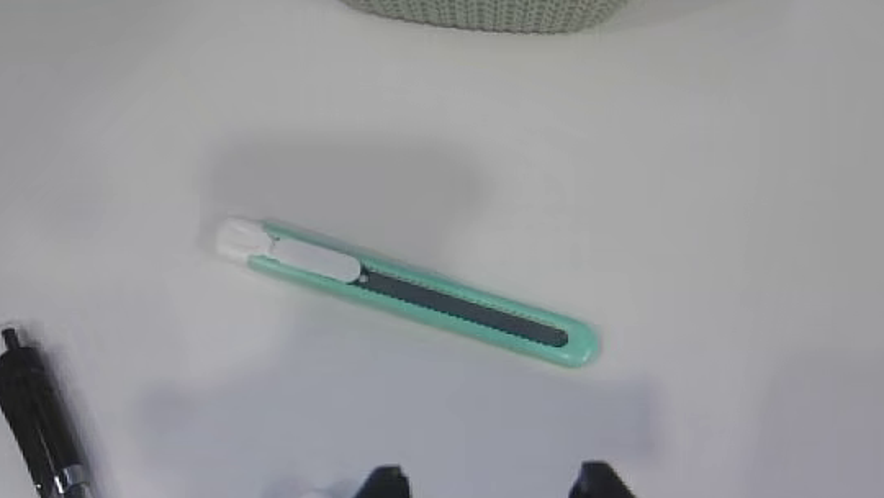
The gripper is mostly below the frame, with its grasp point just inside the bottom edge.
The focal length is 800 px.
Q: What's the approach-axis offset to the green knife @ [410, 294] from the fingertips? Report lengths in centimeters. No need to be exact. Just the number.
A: 14
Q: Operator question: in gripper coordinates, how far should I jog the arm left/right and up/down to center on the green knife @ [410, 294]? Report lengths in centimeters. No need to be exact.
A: left: 2 and down: 3
